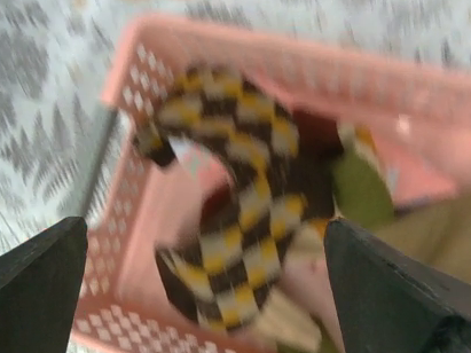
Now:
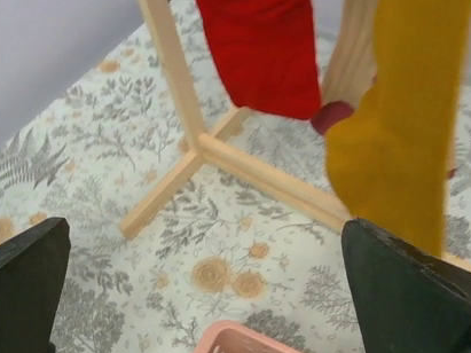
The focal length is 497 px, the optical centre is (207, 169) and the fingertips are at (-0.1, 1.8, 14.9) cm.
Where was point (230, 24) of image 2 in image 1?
out of view
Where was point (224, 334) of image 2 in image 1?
[147, 32]
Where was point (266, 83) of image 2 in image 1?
out of view
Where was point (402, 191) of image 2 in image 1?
out of view
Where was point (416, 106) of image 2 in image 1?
out of view
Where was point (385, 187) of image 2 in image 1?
out of view
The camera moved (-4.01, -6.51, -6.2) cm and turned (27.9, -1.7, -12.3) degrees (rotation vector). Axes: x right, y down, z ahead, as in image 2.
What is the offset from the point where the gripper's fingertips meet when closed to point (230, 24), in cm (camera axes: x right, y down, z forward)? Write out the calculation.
Same point in image 1: out of view, so can't triangulate
Depth by eye ≈ 35.3 cm
Right of the camera = (x − centre x) × depth ÷ focal length = (230 − 207) × 35.3 ÷ 497 = 1.6 cm
Down from the camera = (y − centre y) × depth ÷ focal length = (24 − 169) × 35.3 ÷ 497 = -10.3 cm
Offset = (right, down, depth) − fingertips = (1.6, -10.3, 35.3) − (-0.1, 1.8, 14.9) = (1.7, -12.1, 20.4) cm
Is that point where the fingertips would close? no
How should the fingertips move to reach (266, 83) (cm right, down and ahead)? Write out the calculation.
Same point in image 1: out of view, so can't triangulate
Depth by eye ≈ 39.5 cm
Right of the camera = (x − centre x) × depth ÷ focal length = (266 − 207) × 39.5 ÷ 497 = 4.7 cm
Down from the camera = (y − centre y) × depth ÷ focal length = (83 − 169) × 39.5 ÷ 497 = -6.8 cm
Offset = (right, down, depth) − fingertips = (4.7, -6.8, 39.5) − (-0.1, 1.8, 14.9) = (4.8, -8.6, 24.6) cm
Is that point where the fingertips would close? no
